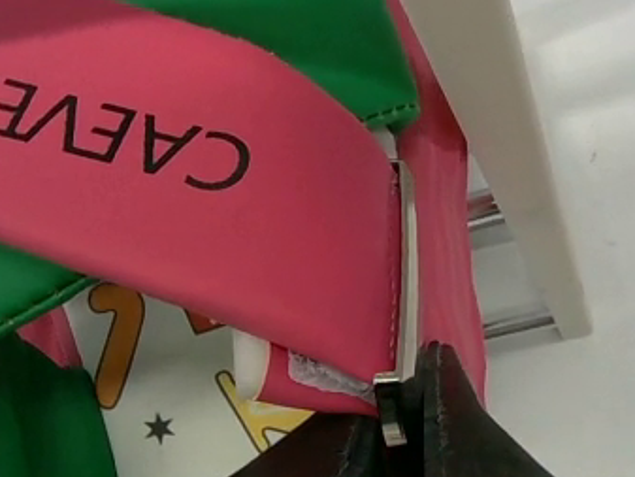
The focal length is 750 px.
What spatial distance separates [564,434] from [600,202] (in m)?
0.126

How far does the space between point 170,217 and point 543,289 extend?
201mm

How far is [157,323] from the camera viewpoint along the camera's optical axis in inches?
5.98

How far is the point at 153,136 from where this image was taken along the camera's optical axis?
0.108 m

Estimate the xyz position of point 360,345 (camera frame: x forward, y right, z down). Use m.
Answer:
(0.107, 0.006, 0.015)

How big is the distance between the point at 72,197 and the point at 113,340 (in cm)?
5.6

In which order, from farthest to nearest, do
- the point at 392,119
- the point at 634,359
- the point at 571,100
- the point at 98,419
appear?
1. the point at 571,100
2. the point at 634,359
3. the point at 98,419
4. the point at 392,119

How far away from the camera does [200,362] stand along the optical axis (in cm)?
14.9

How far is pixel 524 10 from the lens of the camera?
446 mm

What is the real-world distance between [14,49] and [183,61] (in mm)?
24

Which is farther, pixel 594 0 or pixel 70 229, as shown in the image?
pixel 594 0

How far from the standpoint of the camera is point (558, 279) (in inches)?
10.35

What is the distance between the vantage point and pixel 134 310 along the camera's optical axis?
0.504 feet

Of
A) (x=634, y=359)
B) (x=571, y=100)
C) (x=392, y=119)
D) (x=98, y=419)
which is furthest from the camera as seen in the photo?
(x=571, y=100)

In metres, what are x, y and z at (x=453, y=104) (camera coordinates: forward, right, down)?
(0.145, 0.027, -0.026)

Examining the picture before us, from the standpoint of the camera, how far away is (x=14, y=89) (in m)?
0.111

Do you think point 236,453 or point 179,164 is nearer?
point 179,164

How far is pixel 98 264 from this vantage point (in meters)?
0.103

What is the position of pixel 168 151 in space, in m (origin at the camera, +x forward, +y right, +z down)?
(0.107, -0.020, -0.012)

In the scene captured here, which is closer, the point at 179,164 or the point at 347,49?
the point at 179,164

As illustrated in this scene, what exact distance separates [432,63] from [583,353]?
0.277 metres

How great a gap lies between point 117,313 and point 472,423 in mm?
83

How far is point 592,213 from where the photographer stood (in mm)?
388
